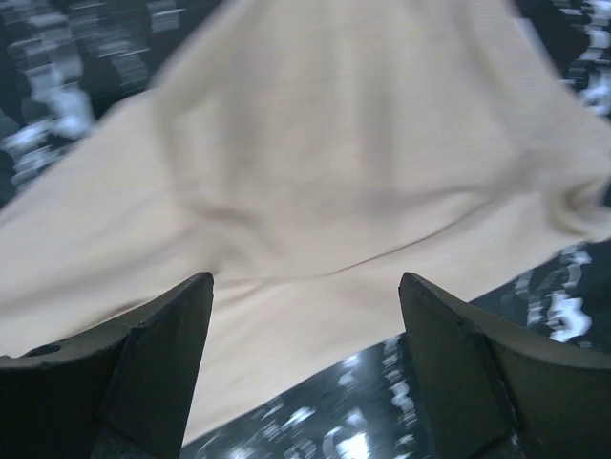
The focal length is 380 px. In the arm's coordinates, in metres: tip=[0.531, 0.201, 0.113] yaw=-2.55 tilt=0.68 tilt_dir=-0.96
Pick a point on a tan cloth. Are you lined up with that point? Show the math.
Tan cloth: at (326, 148)
Spot straight below the gripper: (309, 236)
Error right in the image ≈ 0.010 m
Error up in the image ≈ 0.055 m
Image right, in the arm's axes = (cos(yaw), sin(yaw)) = (cos(-2.55), sin(-2.55)) = (-0.830, -0.558)
Image up, in the arm's axes = (-sin(yaw), cos(yaw)) = (0.558, -0.830)
Move = error right * image right + error up * image up = 0.010 * (-0.830, -0.558) + 0.055 * (0.558, -0.830) = (0.022, -0.051) m
New position = tip + move = (0.531, 0.201) + (0.022, -0.051) = (0.553, 0.150) m
Length of the move = sqrt(0.022^2 + (-0.051)^2) = 0.056 m
Lined up (within 0.02 m)? 0.056 >= 0.02, so no
